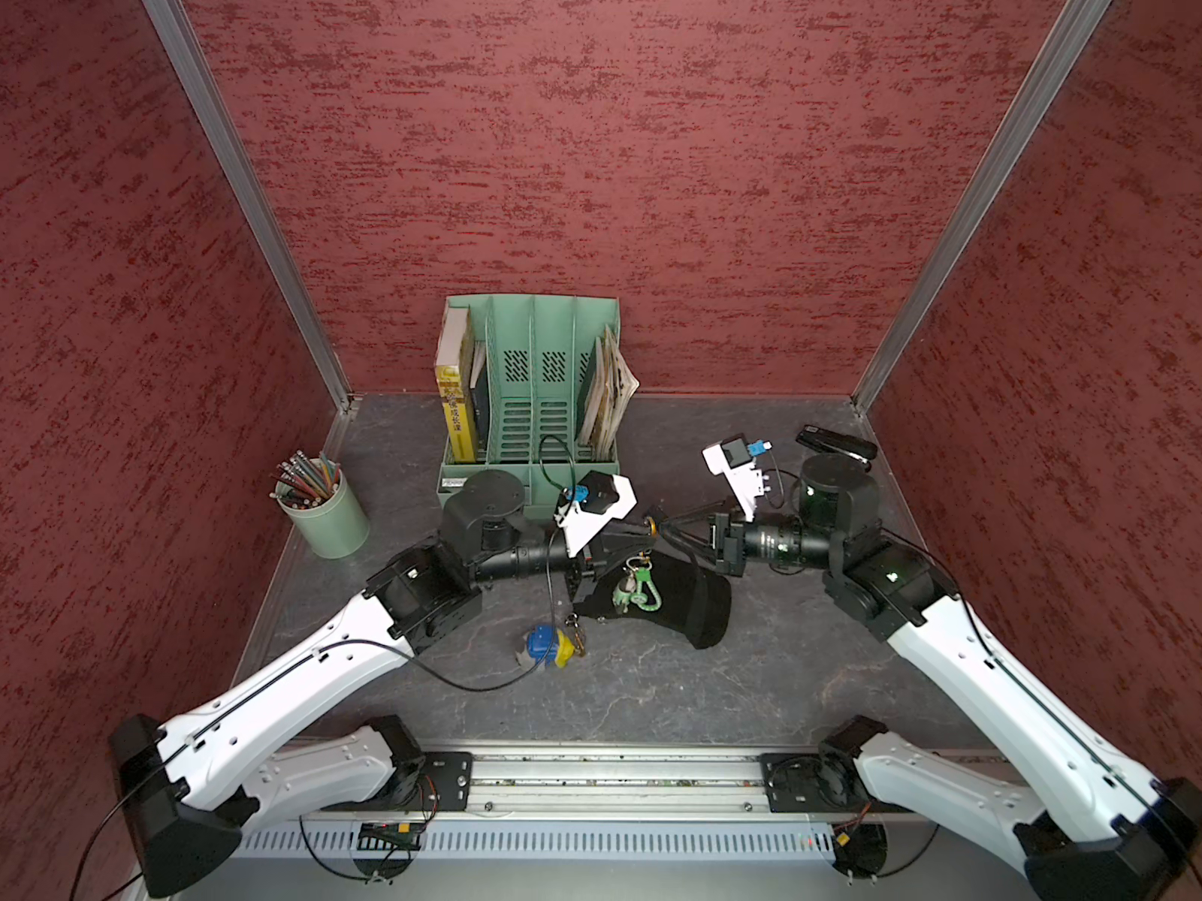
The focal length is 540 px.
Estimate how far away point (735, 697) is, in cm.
83.3
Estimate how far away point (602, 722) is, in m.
0.810
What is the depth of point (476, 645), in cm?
88.3
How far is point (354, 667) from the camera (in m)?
0.447
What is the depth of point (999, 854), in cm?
49.0
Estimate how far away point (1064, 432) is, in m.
0.757
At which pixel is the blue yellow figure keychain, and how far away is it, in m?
(550, 648), 0.826 m
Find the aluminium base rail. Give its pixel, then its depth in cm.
(527, 798), 74.9 cm
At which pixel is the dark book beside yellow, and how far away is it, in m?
(478, 386), 0.998 m
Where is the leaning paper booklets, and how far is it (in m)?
(614, 384), 0.953 m
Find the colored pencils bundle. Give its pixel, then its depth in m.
(301, 482), 0.910 m
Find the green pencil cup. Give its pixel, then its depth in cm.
(321, 506), 86.0 cm
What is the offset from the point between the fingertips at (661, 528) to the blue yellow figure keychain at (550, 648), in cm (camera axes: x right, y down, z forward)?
-14.3, 20.9, 17.6
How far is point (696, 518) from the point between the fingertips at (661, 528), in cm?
5.0
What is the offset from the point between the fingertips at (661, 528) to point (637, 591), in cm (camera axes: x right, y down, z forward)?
-2.7, 8.0, 1.7
